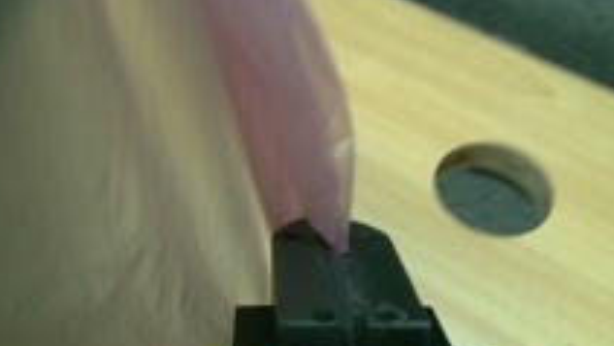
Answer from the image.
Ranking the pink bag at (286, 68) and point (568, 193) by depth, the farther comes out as point (568, 193).
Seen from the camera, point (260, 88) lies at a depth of 0.142 m.
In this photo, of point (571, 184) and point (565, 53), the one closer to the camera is point (571, 184).
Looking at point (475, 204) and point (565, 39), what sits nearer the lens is point (475, 204).
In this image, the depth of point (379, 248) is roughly 0.108 m.
